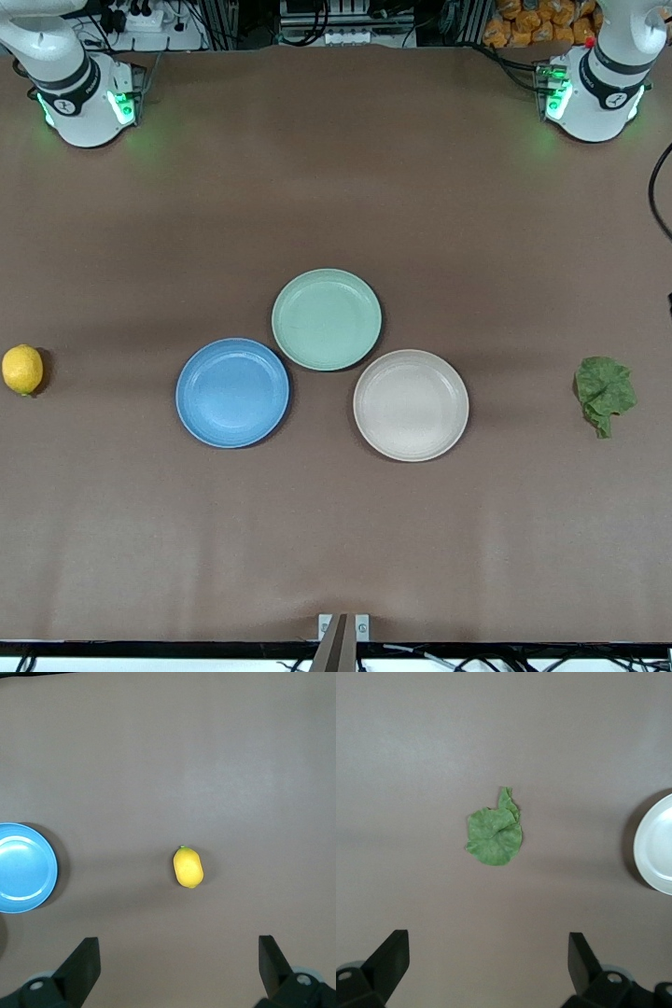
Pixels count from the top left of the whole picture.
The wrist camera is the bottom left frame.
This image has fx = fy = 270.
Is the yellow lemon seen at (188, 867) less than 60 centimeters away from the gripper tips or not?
yes

